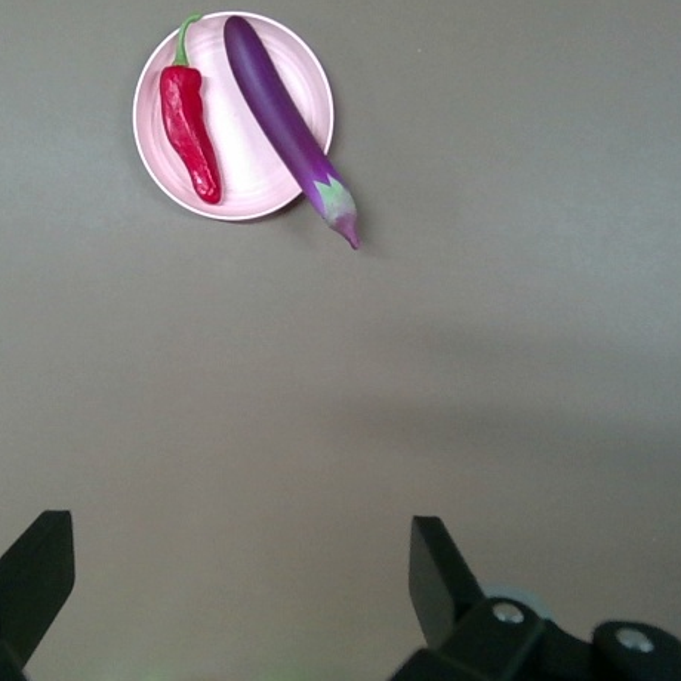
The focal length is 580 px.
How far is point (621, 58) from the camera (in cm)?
56.6
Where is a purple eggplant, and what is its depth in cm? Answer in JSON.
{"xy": [262, 88], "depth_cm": 53.4}
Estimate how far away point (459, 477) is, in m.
0.64
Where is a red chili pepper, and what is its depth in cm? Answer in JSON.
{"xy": [179, 80], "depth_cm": 54.6}
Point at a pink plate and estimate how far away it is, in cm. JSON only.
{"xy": [259, 185], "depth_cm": 58.8}
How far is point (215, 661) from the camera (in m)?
0.68
